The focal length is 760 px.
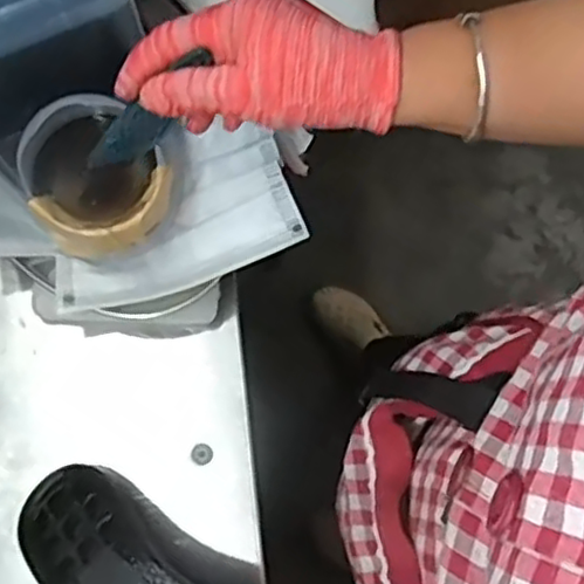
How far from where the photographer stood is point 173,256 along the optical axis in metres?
0.522

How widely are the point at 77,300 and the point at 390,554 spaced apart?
250mm

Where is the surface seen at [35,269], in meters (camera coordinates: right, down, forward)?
(-0.176, -0.016, 0.519)

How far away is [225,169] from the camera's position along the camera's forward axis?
0.528 m

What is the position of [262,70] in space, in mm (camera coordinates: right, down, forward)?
(-14, -106, 352)

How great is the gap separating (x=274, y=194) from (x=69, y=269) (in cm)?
14.9

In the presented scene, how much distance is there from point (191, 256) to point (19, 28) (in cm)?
18.8

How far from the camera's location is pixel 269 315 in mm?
1260

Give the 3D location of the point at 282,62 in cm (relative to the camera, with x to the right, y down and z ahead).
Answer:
(-0.4, -10.9, 35.0)

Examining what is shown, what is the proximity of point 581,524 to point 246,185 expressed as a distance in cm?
33.2

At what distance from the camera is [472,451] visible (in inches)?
13.59

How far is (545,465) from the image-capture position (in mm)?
268

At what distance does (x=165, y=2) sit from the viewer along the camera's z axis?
56.0 centimetres

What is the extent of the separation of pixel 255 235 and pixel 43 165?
0.486ft

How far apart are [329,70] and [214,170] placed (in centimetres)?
19.4

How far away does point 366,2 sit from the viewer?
596 millimetres

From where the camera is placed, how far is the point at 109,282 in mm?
512

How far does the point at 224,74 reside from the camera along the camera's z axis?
1.195ft
